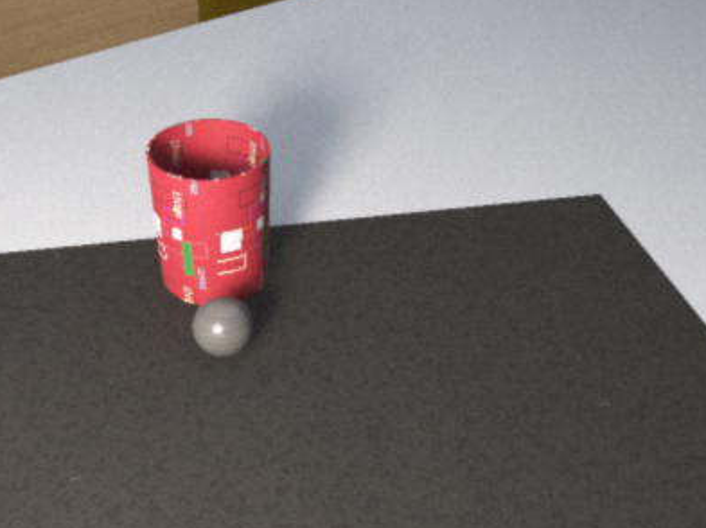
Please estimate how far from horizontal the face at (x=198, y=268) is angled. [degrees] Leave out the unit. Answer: 88
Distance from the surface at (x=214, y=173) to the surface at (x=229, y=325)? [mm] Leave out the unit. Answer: 150
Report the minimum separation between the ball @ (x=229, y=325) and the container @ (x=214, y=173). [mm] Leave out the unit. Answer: 26
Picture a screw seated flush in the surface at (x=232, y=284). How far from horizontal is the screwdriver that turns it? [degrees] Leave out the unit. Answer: 2
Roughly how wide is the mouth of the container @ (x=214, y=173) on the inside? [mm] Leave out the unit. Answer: 84
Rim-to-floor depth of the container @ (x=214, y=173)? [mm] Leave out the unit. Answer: 110
